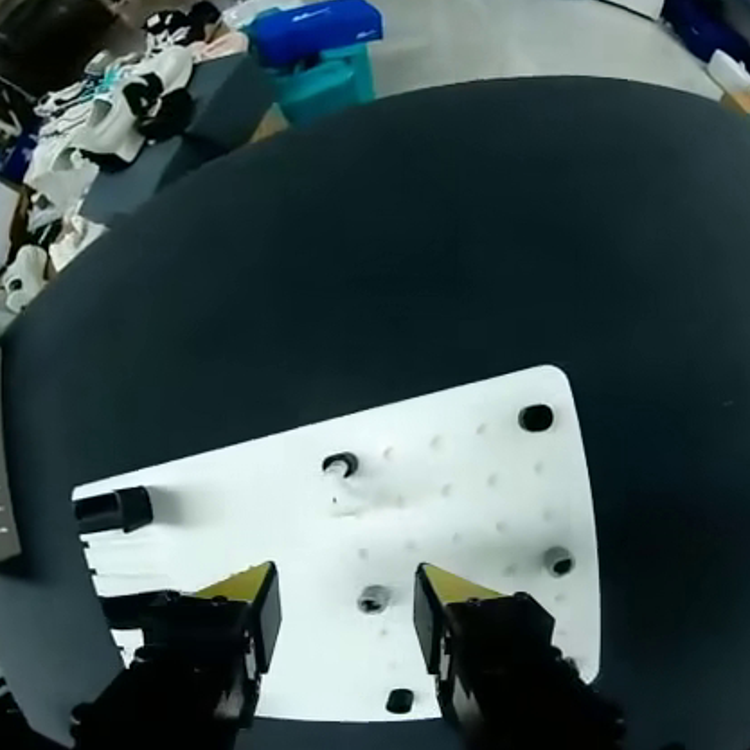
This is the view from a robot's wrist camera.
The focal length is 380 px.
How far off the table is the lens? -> 16.1 cm
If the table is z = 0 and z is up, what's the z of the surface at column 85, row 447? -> 0.0 cm
